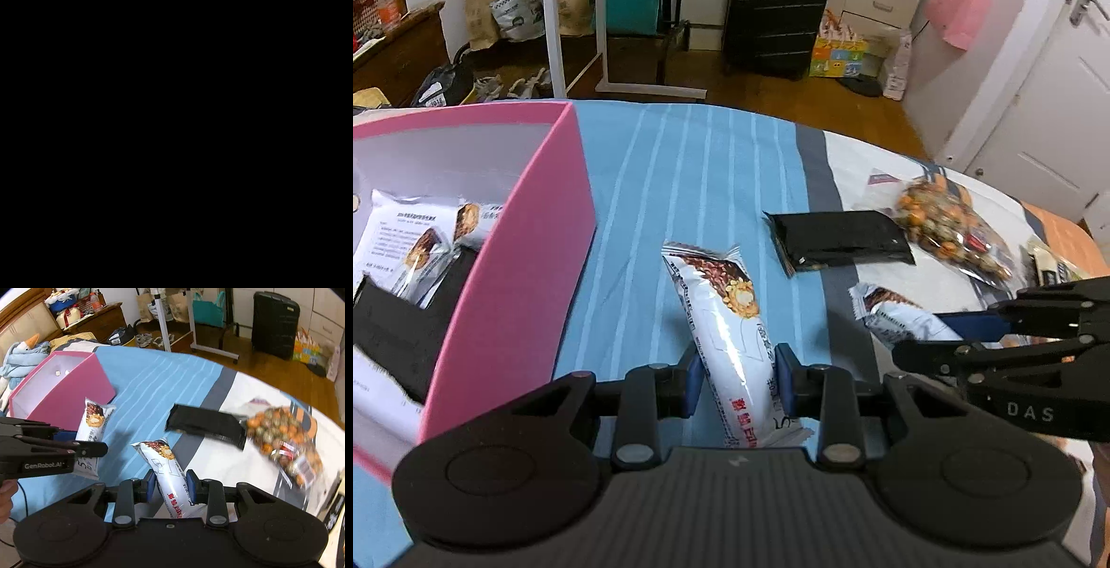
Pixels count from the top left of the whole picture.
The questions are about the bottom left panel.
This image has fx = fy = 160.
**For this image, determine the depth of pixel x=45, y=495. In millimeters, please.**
223 mm.

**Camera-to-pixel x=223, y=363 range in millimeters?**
1004 mm.

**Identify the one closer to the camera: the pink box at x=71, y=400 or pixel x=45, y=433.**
Pixel x=45, y=433.

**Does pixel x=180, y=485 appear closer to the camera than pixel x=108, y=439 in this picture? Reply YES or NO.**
YES.

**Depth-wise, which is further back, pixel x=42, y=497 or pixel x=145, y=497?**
Pixel x=42, y=497.

